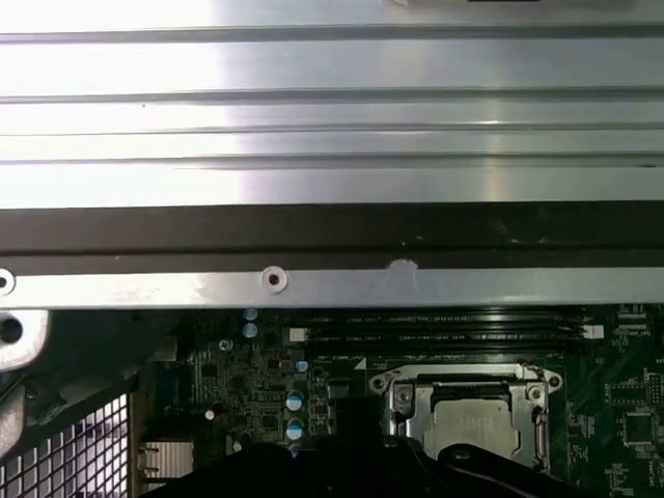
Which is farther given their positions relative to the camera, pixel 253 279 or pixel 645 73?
pixel 645 73

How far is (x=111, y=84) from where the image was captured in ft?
0.817

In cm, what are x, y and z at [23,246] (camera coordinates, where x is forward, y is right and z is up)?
(7.4, -5.6, 0.1)

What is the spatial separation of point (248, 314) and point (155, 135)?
12.6cm

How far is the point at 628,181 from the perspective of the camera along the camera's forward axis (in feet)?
0.810

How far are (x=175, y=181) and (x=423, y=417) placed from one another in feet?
0.637

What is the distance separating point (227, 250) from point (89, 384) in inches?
3.56

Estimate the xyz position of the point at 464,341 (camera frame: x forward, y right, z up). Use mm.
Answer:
(219, 71, -47)

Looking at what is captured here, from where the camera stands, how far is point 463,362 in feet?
0.715

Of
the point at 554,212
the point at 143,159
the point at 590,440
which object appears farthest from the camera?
the point at 143,159

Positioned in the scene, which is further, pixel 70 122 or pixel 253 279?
pixel 70 122

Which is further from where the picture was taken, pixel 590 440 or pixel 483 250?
pixel 590 440

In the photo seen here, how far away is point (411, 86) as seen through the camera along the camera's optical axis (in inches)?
9.81

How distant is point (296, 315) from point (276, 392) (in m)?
0.046

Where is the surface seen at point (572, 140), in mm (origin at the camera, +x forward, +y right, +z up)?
(251, 149, 69)

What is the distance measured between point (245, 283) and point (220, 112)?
20.4 centimetres

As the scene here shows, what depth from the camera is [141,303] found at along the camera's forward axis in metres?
0.074

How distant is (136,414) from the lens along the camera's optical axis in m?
0.189

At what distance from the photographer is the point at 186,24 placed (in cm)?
24.9

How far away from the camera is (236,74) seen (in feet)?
0.815

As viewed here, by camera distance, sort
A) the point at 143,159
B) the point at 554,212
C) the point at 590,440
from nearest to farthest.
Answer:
the point at 554,212 → the point at 590,440 → the point at 143,159

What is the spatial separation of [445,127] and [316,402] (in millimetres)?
177

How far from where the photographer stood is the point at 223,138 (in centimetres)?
24.9
